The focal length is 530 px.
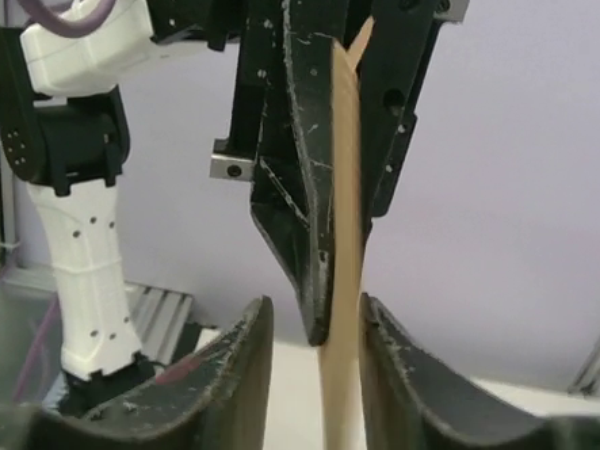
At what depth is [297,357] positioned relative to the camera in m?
0.830

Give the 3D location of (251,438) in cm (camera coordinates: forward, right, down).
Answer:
(9.4, -0.9, 3.8)

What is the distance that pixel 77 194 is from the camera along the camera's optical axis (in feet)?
1.574

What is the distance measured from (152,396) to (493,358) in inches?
37.73

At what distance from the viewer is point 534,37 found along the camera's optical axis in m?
0.683

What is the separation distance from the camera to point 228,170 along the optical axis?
0.225 meters

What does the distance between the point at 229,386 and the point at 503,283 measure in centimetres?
85.5

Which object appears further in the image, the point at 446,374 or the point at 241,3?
the point at 241,3

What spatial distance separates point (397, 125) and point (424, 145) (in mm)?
606

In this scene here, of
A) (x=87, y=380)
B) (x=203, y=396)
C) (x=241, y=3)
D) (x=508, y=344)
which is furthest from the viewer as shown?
(x=508, y=344)

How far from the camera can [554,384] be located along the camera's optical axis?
958 mm

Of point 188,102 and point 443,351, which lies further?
point 443,351

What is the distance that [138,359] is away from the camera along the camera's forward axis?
56.6cm

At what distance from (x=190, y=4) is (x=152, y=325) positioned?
0.631m

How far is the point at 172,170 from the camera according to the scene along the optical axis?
80.2 centimetres

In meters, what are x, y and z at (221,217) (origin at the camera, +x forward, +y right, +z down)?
(0.834, -0.121, -0.011)

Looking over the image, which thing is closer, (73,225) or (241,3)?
(241,3)

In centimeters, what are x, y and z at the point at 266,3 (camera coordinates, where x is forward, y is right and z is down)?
(18.1, -1.1, -7.5)

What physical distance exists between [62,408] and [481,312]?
2.135 feet

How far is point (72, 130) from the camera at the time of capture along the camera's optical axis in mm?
464

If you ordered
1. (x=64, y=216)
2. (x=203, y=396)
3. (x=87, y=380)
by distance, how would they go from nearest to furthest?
(x=203, y=396), (x=64, y=216), (x=87, y=380)

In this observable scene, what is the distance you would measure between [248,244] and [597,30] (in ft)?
1.900

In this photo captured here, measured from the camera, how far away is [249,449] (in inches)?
3.63
